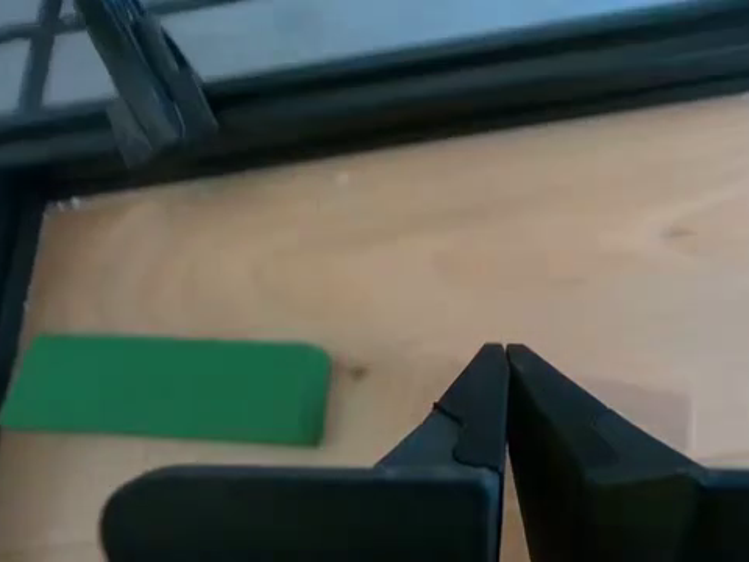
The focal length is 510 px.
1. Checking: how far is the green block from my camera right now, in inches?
roughly 4.9 inches
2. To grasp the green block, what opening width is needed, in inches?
roughly 1.0 inches
